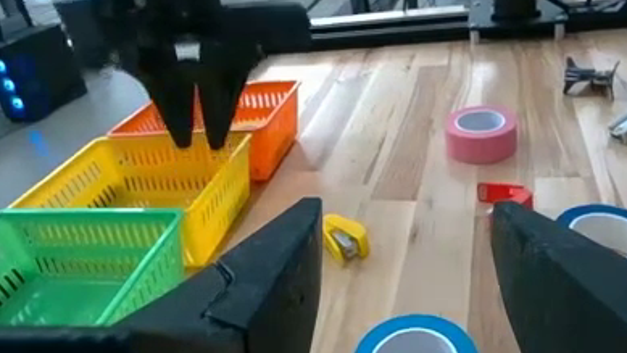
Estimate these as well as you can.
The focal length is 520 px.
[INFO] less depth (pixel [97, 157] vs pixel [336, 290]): pixel [336, 290]
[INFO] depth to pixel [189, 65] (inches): 14.5
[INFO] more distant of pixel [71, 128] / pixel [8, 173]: pixel [71, 128]
